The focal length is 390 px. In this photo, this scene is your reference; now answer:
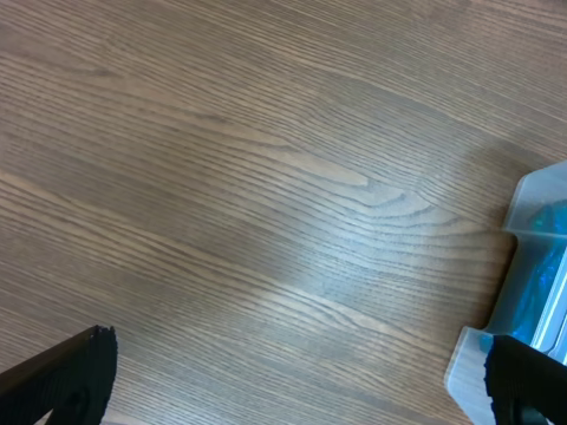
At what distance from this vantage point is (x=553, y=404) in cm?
6.8

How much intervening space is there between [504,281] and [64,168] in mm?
432

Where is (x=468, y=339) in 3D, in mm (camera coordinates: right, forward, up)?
(181, 365, -124)

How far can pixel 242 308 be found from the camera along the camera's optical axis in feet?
1.171

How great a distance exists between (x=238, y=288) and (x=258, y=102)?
176mm

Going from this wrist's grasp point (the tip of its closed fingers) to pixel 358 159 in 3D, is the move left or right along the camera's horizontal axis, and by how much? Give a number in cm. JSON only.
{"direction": "right", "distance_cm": 6.9}

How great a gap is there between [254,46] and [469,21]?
22.0 centimetres

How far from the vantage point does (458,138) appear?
1.228 ft

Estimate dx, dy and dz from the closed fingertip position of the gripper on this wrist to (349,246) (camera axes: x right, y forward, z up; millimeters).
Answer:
(60, 269, 2)

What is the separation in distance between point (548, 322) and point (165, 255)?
12.19 inches

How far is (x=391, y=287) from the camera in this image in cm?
36.5

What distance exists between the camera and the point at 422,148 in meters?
0.372

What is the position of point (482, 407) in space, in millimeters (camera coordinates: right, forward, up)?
(191, 356, -188)

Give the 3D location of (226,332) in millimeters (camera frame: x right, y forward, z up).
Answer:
(-52, 355, -110)

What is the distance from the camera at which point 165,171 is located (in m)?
0.358

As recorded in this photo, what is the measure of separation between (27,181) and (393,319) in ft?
1.182

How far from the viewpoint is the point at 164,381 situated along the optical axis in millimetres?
351

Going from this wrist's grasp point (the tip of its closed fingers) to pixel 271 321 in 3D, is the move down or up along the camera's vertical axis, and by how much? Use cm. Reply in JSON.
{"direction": "down", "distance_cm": 6.8}

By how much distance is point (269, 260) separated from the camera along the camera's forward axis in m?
0.360

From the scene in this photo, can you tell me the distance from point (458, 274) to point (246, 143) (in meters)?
0.243

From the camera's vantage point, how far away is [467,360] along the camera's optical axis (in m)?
0.365

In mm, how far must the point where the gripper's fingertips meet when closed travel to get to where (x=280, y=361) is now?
282

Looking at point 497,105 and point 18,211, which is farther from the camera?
point 497,105
